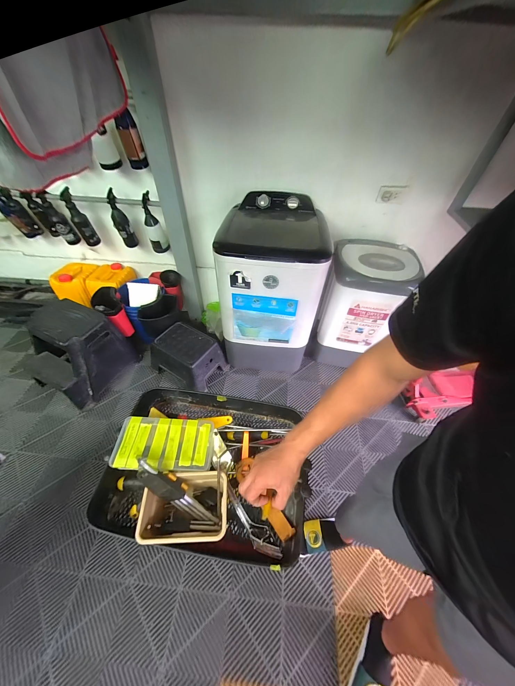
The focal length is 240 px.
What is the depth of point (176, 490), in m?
0.47
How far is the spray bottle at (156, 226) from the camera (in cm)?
132.5
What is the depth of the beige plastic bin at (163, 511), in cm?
49.6
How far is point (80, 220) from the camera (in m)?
1.31
